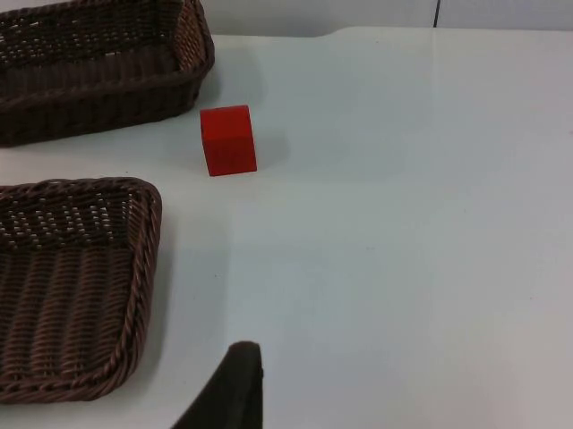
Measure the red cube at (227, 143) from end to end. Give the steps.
Actual size ≈ 6.6 cm
Opposite edges: (223, 107), (232, 173)
Size in pixels = √((232 − 223)² + (173 − 107)²) = 67 px
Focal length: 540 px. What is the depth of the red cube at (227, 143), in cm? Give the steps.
Distance from the camera = focal length × actual size / size in pixels = 540 × 6.6 / 67 = 53.2 cm
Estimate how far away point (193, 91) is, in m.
0.598
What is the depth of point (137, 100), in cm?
57.6
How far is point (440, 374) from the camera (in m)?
0.408
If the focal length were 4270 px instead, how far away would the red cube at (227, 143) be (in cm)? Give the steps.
Distance from the camera = focal length × actual size / size in pixels = 4270 × 6.6 / 67 = 420.6 cm
